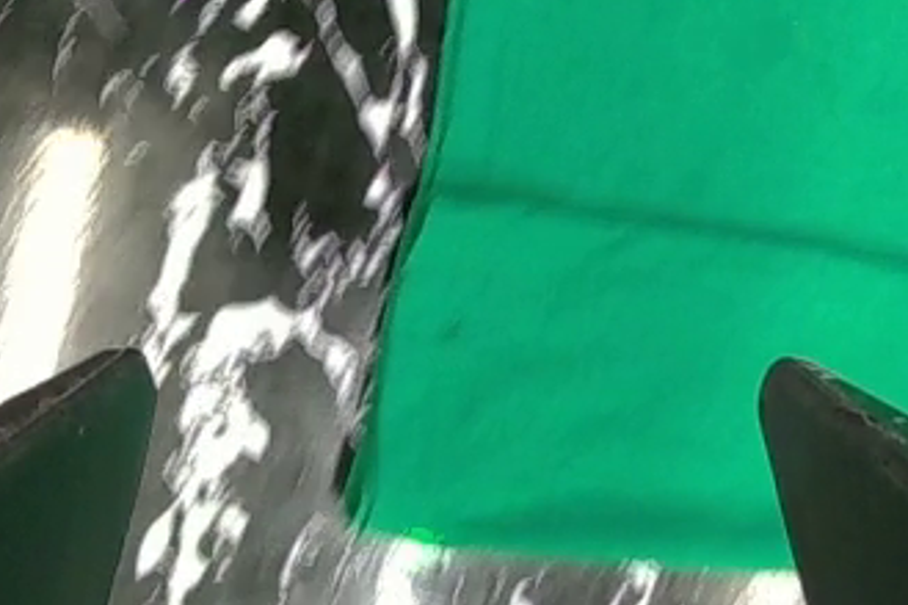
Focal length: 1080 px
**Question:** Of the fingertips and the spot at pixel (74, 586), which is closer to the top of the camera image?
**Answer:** The fingertips

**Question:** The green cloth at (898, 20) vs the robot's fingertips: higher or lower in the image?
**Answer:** Higher

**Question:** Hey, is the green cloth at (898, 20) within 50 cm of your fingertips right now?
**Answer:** Yes

